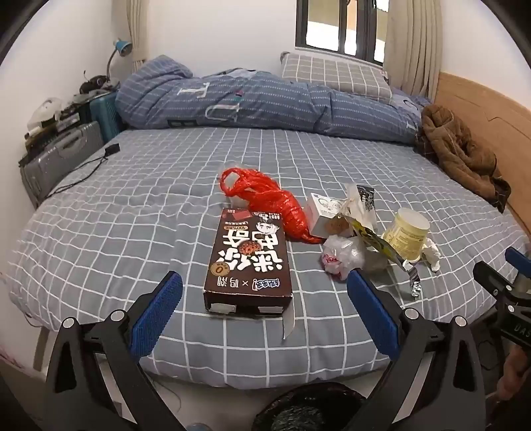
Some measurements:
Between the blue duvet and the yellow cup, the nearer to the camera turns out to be the yellow cup.
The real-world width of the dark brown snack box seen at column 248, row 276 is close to 8.9 cm.
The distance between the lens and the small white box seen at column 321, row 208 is 31.3 cm.
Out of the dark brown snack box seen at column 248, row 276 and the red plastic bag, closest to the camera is the dark brown snack box.
